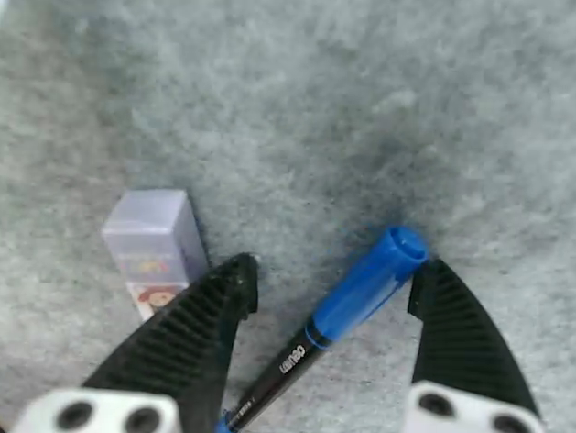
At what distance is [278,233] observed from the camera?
0.109m

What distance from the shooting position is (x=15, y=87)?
0.085 metres

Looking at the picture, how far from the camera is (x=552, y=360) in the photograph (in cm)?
14.4

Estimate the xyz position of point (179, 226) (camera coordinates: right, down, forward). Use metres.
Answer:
(-0.025, 0.002, 0.095)

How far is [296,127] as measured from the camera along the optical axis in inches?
3.53

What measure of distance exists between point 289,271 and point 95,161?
57mm

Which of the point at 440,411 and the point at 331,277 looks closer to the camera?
the point at 440,411

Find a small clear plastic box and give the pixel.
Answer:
(152, 235)

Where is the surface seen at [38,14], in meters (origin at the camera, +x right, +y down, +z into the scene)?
(-0.046, -0.037, 0.076)

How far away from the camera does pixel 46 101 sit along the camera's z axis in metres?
0.086

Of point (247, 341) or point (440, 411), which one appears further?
point (247, 341)

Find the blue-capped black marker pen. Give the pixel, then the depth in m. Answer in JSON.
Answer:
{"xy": [358, 291], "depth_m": 0.112}

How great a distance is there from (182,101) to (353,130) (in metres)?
0.037

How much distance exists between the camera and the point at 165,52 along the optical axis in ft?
0.263

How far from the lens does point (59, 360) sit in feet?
0.491

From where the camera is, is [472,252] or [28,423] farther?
[472,252]

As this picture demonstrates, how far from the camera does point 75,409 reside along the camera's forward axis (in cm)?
7.2

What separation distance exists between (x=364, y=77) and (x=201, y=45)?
0.032 metres

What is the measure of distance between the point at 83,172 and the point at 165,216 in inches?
0.91
